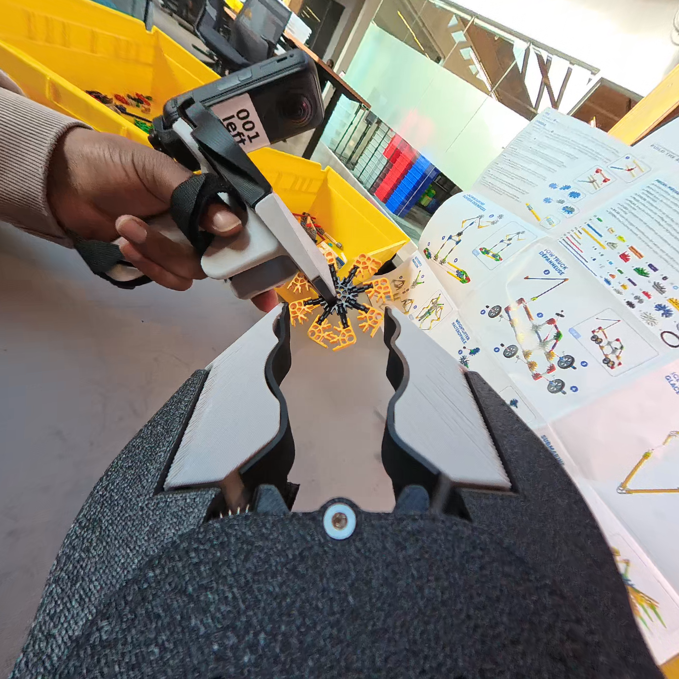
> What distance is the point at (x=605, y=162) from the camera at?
14.6 in
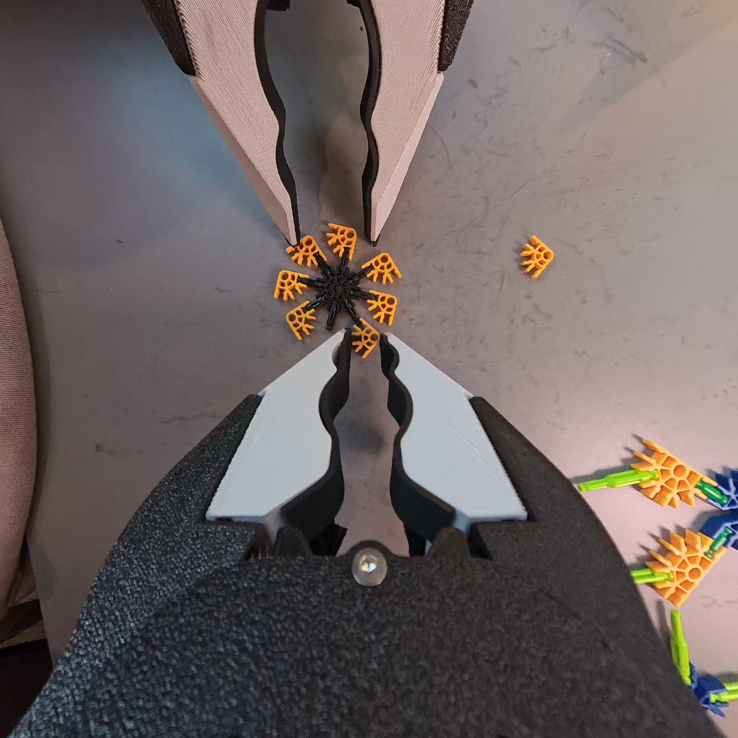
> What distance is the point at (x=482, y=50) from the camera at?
5.8 in
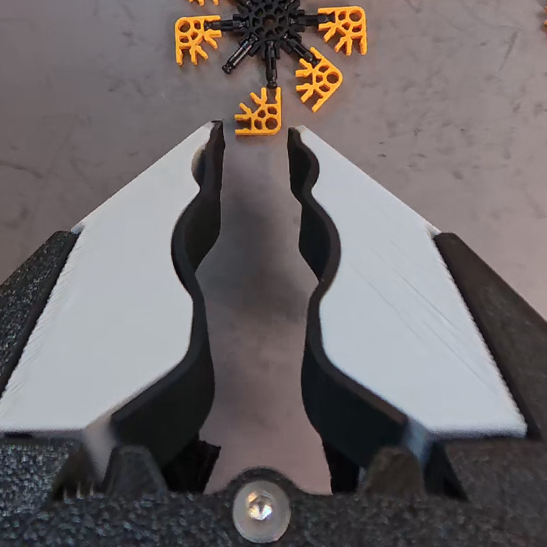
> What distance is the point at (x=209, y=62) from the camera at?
6.0 in
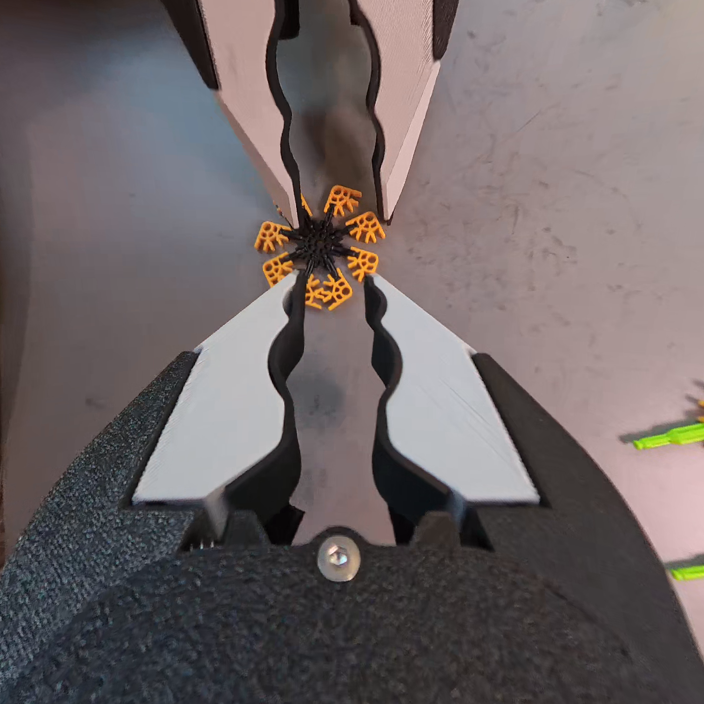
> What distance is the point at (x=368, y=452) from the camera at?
6.9 in
